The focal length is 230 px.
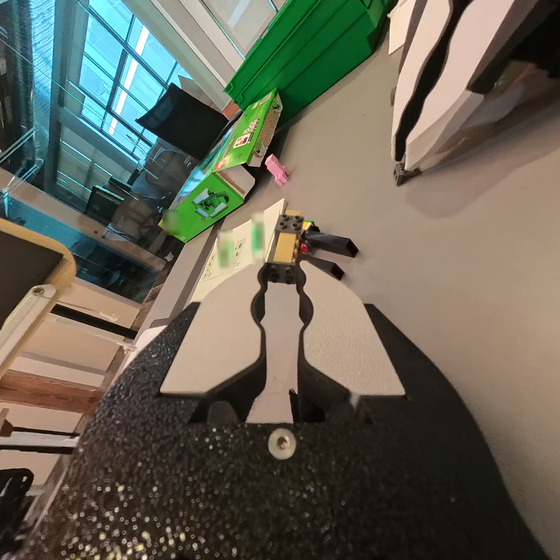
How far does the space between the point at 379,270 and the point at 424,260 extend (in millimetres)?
28

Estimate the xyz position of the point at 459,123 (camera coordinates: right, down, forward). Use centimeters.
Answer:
(10.9, -9.4, 14.2)

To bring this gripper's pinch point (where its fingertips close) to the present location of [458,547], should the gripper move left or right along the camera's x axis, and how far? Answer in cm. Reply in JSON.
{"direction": "right", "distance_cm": 2.8}

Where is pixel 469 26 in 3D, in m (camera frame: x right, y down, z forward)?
(0.099, -0.132, 0.122)

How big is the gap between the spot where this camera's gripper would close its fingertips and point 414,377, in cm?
9.3

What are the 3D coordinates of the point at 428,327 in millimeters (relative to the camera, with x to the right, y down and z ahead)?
(80, 25, 126)

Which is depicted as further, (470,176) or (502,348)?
(470,176)

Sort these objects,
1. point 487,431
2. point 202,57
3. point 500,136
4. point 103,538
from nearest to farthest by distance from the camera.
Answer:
point 103,538 → point 487,431 → point 500,136 → point 202,57

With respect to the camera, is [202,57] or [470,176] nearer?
[470,176]

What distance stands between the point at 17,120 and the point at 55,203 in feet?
7.85

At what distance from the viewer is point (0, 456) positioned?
7.478 feet

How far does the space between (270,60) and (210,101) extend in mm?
4293

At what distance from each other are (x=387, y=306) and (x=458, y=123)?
11.8 centimetres

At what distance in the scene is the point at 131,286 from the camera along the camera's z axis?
3849 mm

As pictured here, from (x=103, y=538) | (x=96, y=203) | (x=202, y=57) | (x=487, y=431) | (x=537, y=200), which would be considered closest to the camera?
(x=103, y=538)

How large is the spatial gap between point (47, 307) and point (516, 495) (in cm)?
45.1

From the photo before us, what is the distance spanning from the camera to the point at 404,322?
0.14m

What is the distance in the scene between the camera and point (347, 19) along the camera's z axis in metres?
0.34

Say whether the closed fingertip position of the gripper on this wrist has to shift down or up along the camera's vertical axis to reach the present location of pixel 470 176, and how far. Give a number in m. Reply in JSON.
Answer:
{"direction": "up", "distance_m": 0.058}

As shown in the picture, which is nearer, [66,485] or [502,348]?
[66,485]

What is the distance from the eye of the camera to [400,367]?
70 mm

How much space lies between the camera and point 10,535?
1297 millimetres

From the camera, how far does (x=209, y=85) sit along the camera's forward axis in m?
3.60

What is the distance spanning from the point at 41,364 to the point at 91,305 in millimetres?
783

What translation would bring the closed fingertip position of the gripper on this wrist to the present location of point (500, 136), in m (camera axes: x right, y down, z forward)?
(0.142, -0.084, 0.008)

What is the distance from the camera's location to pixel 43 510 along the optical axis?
2.19 m

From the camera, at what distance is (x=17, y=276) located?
30.1 cm
